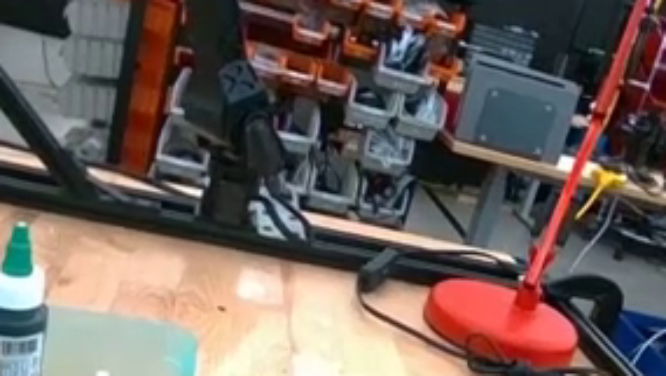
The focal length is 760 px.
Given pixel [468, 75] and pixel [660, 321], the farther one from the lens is pixel [660, 321].
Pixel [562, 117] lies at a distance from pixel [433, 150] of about 0.41 meters.
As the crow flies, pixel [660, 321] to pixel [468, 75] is 1.24 meters.
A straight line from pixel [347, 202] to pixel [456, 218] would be 1.06 meters long.
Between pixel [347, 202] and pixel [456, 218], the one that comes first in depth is pixel [347, 202].
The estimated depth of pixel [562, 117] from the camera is 2.31 meters.
